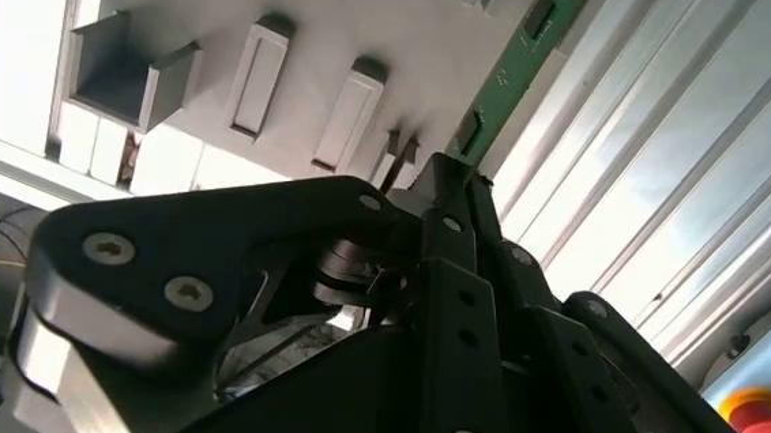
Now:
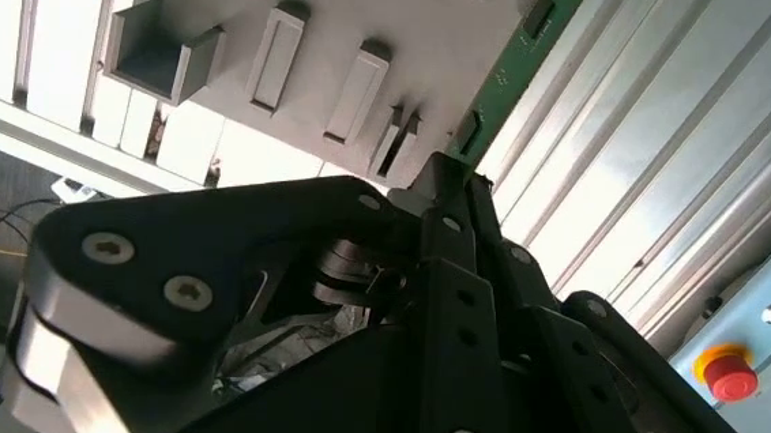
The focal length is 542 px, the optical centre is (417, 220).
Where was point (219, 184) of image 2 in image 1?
hidden
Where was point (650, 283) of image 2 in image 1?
[671, 317]
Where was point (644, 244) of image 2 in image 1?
[667, 274]
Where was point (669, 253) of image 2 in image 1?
[692, 285]
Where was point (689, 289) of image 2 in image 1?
[714, 322]
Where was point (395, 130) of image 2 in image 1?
[391, 158]
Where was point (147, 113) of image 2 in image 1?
[119, 137]
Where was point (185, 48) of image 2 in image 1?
[153, 70]
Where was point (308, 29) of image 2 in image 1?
[293, 47]
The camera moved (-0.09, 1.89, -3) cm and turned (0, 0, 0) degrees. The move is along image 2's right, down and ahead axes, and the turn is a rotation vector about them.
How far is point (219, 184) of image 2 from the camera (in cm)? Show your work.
Match in image 1: hidden, so can't triangulate
Depth: about 34.7 cm
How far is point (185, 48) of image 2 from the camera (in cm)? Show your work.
Match in image 1: (153, 70)
Lens distortion: small
Corrected for the turn = (153, 70) rotated by (0, 0, 0) degrees = (153, 70)
Parallax in x = 153 - 185 = -32 px
Pixels from centre = 153 - 417 = -264 px
Depth = (focal length * move right - pixels from centre * move ahead) / parallax = (542 * (-0.09) - (-264) * (-3)) / (-32) = (-48.78 - 792) / (-32) = -840.78 / (-32) = 26.3 cm
